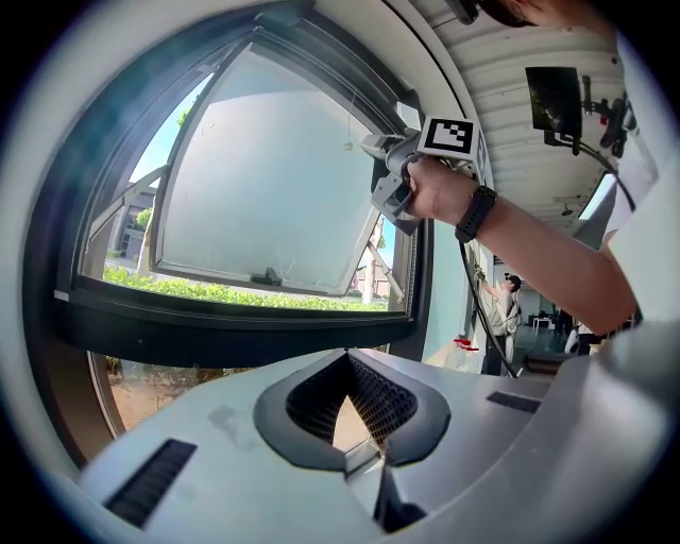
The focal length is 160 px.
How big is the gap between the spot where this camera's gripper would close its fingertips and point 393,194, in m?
0.18

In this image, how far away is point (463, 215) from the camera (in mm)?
147

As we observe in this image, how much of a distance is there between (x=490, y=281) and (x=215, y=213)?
337.6 cm

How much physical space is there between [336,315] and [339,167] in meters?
0.56

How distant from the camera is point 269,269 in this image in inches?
22.34

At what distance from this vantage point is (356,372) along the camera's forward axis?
0.09 metres

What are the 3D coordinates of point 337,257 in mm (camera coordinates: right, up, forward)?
(-26, 60, 731)

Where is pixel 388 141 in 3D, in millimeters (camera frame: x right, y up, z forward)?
(66, 187, 192)

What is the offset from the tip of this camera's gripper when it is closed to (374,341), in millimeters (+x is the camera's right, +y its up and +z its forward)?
(82, -151, 325)

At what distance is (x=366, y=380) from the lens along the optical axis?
0.08 meters

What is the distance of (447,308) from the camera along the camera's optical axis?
1.24 metres

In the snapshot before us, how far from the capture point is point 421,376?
6.3 centimetres

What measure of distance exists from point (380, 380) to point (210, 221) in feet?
1.91

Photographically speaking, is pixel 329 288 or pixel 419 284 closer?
pixel 419 284

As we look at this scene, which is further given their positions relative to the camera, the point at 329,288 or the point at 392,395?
the point at 329,288

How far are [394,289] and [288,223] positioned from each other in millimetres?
481

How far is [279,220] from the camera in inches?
20.93

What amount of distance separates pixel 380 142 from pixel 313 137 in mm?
436

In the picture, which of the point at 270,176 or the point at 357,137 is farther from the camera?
the point at 357,137

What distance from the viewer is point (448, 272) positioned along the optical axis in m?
1.17

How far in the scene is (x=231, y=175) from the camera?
1.283 feet

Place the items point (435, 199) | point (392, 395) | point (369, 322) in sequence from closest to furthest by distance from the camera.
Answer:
point (392, 395) → point (435, 199) → point (369, 322)

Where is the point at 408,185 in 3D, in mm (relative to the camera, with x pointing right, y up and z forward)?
(84, 109, 183)

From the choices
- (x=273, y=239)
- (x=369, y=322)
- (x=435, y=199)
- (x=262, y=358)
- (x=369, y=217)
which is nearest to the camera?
(x=435, y=199)

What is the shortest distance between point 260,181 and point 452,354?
1.62 metres

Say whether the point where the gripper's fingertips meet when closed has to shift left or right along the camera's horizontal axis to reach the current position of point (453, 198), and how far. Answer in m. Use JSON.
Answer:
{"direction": "right", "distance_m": 0.113}

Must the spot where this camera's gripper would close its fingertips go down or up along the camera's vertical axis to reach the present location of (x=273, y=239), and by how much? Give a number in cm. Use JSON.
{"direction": "up", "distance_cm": 16.4}
